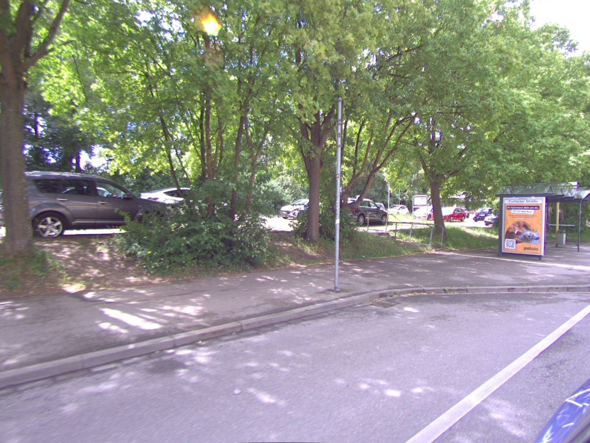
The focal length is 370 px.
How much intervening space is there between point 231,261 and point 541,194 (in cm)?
1225

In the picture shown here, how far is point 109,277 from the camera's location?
6969 millimetres

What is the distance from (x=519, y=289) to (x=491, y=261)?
3.89 metres

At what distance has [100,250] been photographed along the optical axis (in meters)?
8.11

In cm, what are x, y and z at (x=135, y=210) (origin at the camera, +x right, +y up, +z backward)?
(-464, 31, -1051)

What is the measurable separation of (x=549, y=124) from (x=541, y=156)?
1.44 metres

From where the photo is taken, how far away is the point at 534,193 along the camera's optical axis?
43.6 ft

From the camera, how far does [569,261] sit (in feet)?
40.0

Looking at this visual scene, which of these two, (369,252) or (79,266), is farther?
(369,252)

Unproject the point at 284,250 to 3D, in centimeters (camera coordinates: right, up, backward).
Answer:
(-31, -85, -1098)

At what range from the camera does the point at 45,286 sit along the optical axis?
242 inches

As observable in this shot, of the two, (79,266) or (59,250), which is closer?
(79,266)

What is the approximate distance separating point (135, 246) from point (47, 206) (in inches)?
109

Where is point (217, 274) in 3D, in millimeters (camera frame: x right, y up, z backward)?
(-1712, -1132, -8061)

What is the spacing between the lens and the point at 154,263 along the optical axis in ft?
25.8

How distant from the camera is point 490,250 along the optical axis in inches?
616

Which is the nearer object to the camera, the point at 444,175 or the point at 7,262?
the point at 7,262

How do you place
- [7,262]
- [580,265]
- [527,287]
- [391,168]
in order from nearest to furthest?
[7,262] < [527,287] < [580,265] < [391,168]

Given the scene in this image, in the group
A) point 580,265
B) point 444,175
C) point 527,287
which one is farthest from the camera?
point 444,175

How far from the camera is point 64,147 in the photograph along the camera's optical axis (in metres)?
21.5

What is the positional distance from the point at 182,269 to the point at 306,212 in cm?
564

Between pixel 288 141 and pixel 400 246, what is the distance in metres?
8.26

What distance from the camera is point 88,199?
31.5 ft
